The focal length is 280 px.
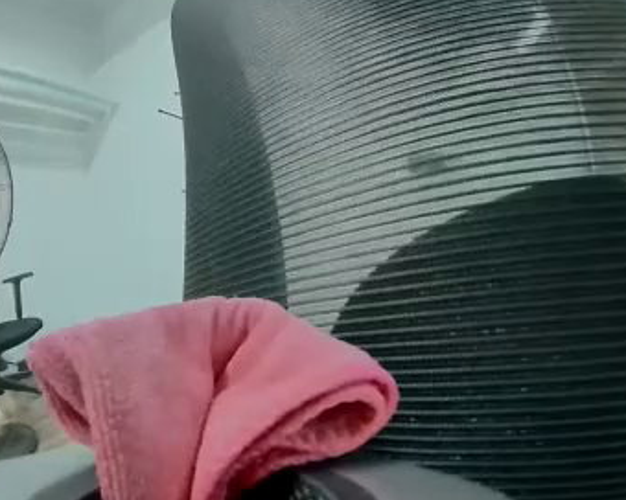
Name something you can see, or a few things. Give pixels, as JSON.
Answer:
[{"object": "pink cloth", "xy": [214, 377]}]

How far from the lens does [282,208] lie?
0.125 metres

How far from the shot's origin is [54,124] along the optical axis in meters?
1.573

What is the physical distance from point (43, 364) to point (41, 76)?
2281 millimetres

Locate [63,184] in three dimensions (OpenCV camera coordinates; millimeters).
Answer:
(-2003, -642, 1679)

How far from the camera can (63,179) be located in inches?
66.29

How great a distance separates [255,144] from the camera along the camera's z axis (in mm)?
138

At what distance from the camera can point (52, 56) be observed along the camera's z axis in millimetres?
1390

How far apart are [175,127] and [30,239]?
1.425 metres

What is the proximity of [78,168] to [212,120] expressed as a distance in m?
2.642

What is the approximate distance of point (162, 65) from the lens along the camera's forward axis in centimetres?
160.5

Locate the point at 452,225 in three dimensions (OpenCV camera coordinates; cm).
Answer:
(5.0, -0.9, 10.2)

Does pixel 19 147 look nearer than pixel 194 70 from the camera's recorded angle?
No

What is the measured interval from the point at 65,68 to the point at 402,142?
2.879m

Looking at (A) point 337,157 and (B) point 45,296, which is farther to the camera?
(B) point 45,296

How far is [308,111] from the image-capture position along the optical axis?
134 mm

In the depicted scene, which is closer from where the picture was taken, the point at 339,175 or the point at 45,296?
the point at 339,175

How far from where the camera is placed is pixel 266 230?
12.5 cm
